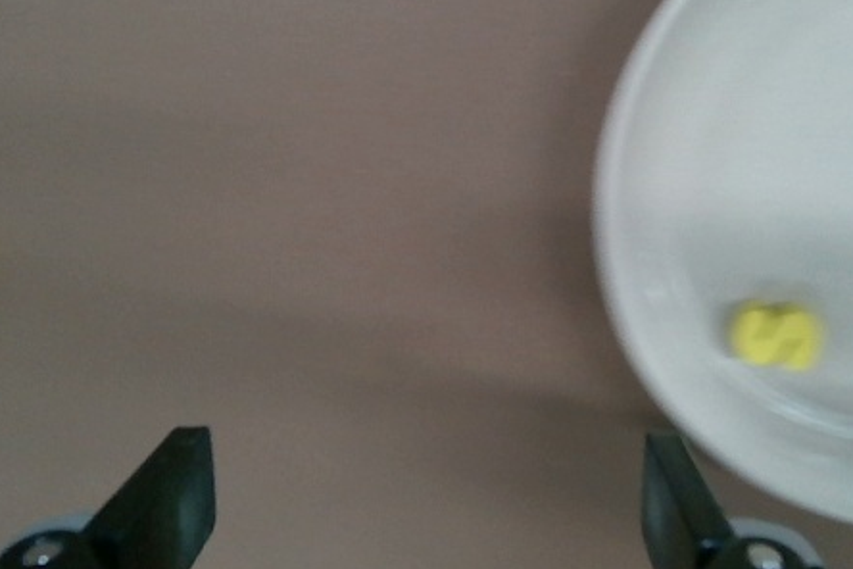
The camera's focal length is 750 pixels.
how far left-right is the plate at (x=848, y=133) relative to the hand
right by 0.120 metres

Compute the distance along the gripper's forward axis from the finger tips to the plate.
0.063 metres

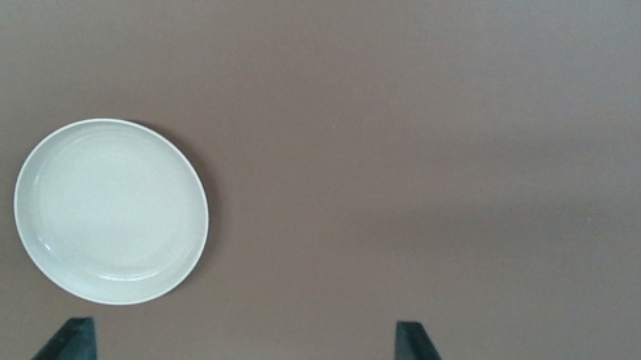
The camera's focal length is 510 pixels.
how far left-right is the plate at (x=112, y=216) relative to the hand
left by 0.166 metres

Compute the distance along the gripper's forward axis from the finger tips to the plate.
0.370 metres

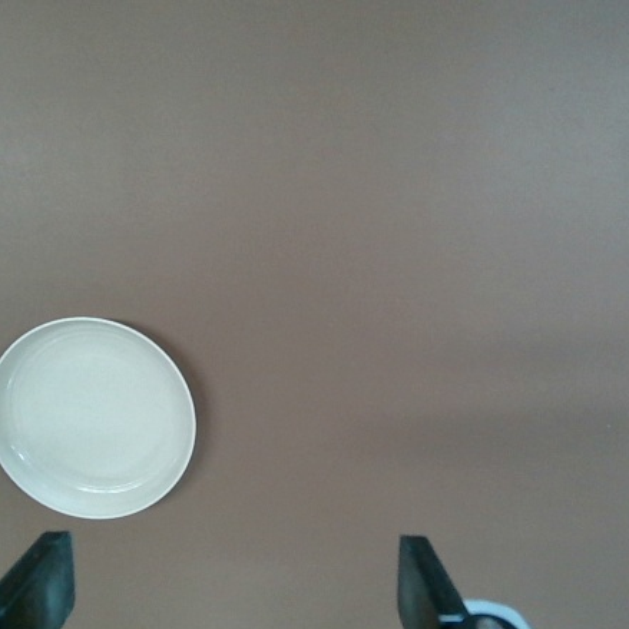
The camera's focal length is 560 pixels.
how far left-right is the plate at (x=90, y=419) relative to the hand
left by 0.166 metres

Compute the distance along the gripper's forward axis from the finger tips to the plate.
0.371 metres

